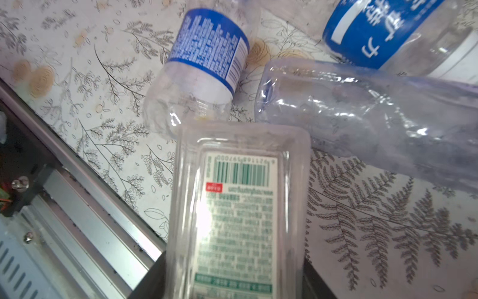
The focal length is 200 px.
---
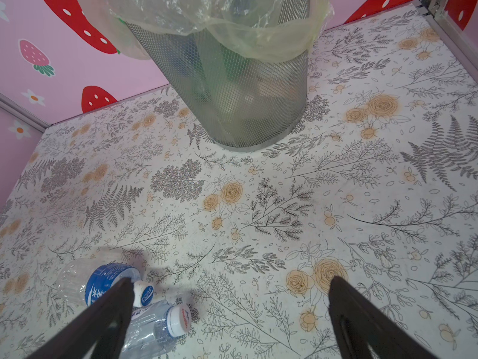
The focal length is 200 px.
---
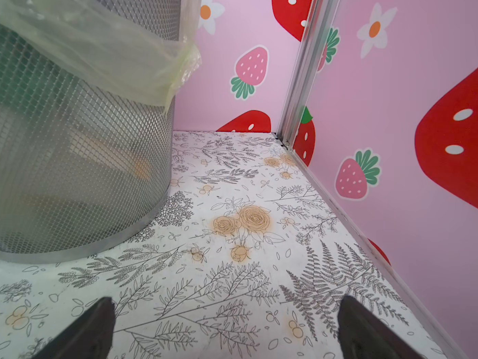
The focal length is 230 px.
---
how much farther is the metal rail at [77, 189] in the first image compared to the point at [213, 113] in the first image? 55 millimeters.
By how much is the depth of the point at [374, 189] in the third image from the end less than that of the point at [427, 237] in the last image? 123 millimeters.
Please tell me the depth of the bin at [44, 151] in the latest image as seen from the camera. 144 millimeters.
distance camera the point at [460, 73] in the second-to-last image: 322 millimeters.
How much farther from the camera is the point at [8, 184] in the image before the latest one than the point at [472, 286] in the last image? 388 millimeters.
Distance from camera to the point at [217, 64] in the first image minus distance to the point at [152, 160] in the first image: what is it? -52 millimeters.
